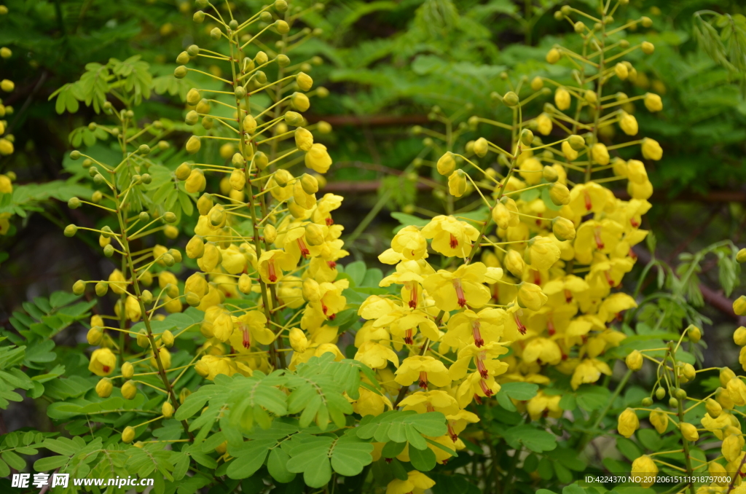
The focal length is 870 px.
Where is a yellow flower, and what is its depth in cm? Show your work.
Position in the image: (459, 287)
Edges: (427, 290), (486, 286)
Span in pixels = √((486 - 427)² + (290 - 286)²) = 59 px
Actual span ≈ 2.7 cm
Depth = focal length · actual span / span in pixels = 870 · 2.7 / 59 = 39.8 cm
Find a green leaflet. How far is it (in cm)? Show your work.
Position in the image: (328, 457)
Edges: (287, 461), (371, 452)
Span in pixels = √((371 - 287)² + (461 - 452)²) = 84 px
Actual span ≈ 3.8 cm
Depth = focal length · actual span / span in pixels = 870 · 3.8 / 84 = 39.4 cm
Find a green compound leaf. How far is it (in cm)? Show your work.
Position in the image: (404, 425)
Edges: (358, 428), (446, 426)
Span in pixels = √((446 - 358)² + (428 - 426)²) = 88 px
Actual span ≈ 4.1 cm
Depth = focal length · actual span / span in pixels = 870 · 4.1 / 88 = 40.5 cm
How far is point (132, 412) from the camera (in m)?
0.47
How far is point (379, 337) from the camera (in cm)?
40.8
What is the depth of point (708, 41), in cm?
51.9
